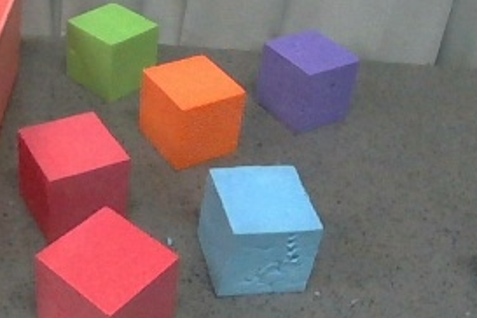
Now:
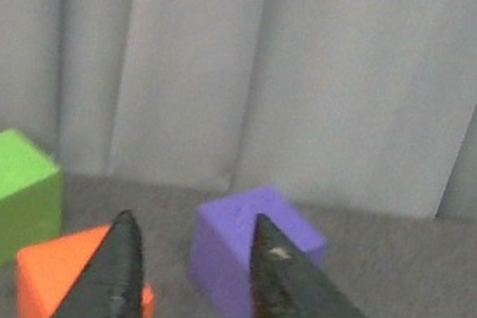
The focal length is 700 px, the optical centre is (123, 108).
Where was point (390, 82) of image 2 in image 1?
out of view
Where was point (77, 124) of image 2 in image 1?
[157, 4]
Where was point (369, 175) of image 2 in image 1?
[383, 34]
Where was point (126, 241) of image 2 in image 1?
on the gripper
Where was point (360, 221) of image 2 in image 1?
[378, 66]
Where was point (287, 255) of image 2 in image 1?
on the gripper
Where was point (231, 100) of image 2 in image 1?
out of view
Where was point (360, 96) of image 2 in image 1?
out of view
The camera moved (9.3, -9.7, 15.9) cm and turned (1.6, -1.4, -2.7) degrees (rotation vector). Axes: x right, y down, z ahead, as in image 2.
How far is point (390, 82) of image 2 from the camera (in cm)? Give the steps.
Match in image 1: out of view, so can't triangulate
Estimated depth ~ 51.0 cm
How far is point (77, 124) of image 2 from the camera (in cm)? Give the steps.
Match in image 1: (157, 4)
Lens distortion: small
With the camera's turn undone = (157, 4) rotated by (-1.6, 1.4, 2.7) degrees = (178, 26)
Disparity in x = 178 - 77 = 101 px
Pixels from centre = 178 - 123 = 55 px
Depth = (focal length * move right - pixels from centre * move ahead) / disparity = (700 * 9.3 - 55 * 15.9) / 101 = (6510 - 874.5) / 101 = 5635.5 / 101 = 55.8 cm
